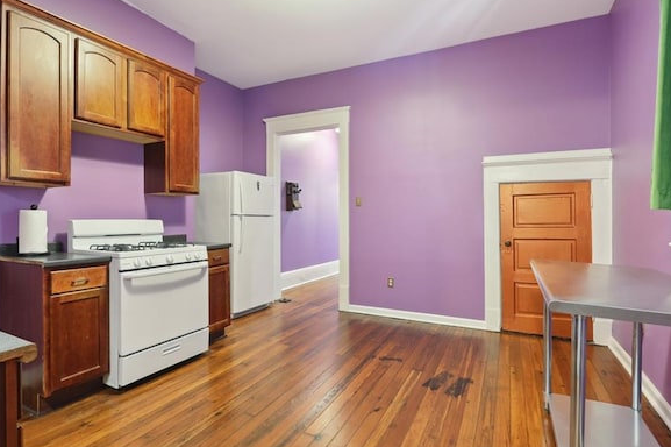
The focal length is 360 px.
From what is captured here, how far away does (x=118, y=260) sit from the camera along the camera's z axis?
7.49ft

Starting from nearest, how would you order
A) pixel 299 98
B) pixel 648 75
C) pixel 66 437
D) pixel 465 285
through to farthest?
pixel 66 437 < pixel 648 75 < pixel 465 285 < pixel 299 98

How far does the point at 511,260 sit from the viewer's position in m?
3.54

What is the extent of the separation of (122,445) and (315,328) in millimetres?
2059

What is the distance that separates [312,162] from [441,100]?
116 inches

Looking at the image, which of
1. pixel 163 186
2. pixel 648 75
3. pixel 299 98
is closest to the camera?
pixel 648 75

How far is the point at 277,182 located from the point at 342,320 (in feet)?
6.28

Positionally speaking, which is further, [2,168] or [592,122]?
[592,122]

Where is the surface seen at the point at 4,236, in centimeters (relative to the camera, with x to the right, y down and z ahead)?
(-213, 9, 225)

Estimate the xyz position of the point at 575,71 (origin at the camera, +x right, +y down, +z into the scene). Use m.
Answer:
(2.14, -1.36, 3.31)

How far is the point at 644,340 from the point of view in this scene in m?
2.38

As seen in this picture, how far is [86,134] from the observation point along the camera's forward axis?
107 inches

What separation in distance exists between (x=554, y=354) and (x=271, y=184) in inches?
131

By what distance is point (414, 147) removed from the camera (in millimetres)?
3945

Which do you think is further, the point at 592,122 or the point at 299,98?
the point at 299,98

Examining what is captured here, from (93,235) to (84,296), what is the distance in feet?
2.11

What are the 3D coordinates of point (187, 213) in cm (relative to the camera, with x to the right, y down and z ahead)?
(-154, -10, 370)

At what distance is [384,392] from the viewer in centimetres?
232

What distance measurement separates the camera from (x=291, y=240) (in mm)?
5691

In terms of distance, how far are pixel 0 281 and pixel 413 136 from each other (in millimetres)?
3664

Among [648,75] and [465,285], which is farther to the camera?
[465,285]

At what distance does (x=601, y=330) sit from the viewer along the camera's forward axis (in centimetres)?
321

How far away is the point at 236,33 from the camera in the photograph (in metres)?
3.43
